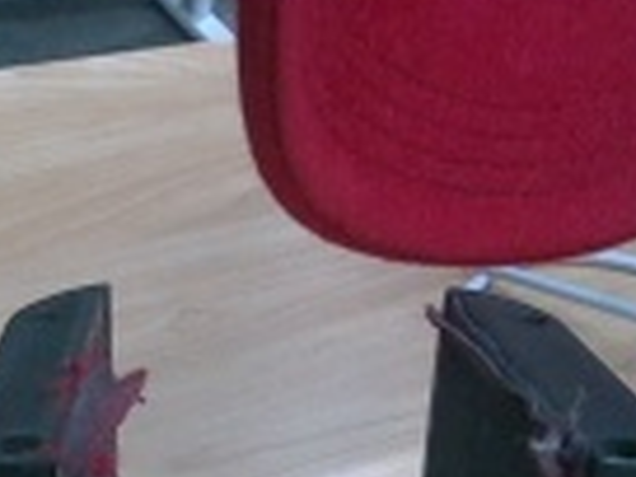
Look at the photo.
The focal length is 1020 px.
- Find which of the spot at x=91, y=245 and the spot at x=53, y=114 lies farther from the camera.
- The spot at x=53, y=114.
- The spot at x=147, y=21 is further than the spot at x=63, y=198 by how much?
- 60.9 in.
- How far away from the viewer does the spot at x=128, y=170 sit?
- 16.4 in.
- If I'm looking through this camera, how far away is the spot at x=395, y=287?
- 15.2 in.
